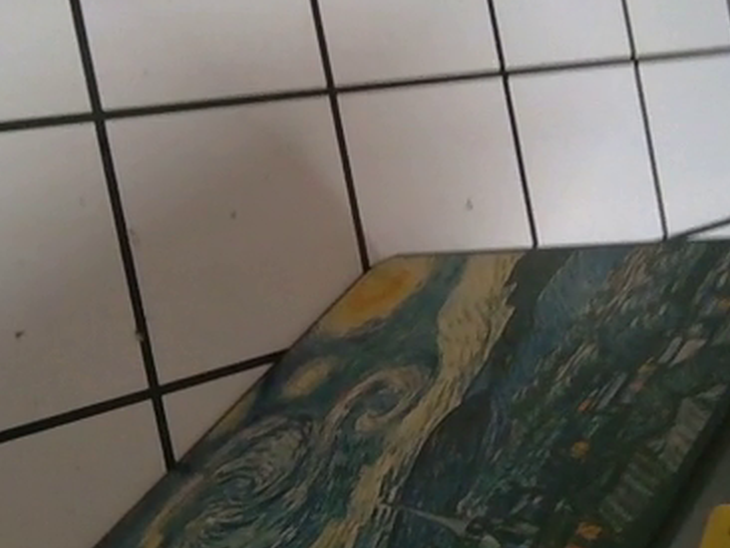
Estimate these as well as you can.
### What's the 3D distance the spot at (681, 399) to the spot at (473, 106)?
The distance is about 222 mm.

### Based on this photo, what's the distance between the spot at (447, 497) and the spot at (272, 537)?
Roughly 54 mm.

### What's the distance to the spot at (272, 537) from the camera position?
Close to 212 mm.

